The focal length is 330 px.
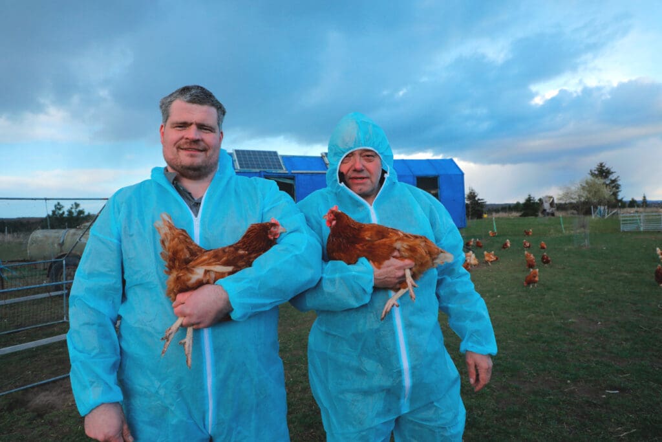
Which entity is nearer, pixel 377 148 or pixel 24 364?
pixel 377 148

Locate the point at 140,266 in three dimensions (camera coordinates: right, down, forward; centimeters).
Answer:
(-89, 22, 155)

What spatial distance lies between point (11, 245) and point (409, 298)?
11.4 metres

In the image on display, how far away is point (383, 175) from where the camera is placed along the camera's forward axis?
7.24ft

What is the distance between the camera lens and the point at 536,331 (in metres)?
5.85

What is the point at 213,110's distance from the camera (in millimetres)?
1671

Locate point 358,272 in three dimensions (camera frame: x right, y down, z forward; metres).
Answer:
(0.14, 0.26, 1.69)

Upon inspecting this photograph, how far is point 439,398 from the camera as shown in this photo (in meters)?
1.86

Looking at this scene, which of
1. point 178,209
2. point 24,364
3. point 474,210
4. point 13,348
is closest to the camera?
point 178,209

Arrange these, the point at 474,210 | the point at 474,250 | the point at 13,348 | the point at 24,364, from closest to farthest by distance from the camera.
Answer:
the point at 13,348 → the point at 24,364 → the point at 474,250 → the point at 474,210

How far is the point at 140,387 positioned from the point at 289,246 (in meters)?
0.94

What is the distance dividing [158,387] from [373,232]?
130 centimetres

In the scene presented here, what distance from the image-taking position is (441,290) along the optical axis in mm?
2125

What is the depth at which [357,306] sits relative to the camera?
5.64ft

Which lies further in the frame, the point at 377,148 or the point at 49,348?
the point at 49,348

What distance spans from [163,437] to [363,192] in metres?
1.59

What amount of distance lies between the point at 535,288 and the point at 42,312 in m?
12.2

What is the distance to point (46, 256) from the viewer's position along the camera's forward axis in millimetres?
9609

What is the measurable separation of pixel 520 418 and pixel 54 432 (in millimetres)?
5004

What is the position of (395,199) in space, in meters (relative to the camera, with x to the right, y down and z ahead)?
(0.40, -0.13, 2.06)

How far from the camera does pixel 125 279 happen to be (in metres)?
1.58

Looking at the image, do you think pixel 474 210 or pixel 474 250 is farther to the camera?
pixel 474 210

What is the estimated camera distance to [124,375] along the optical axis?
1544 mm
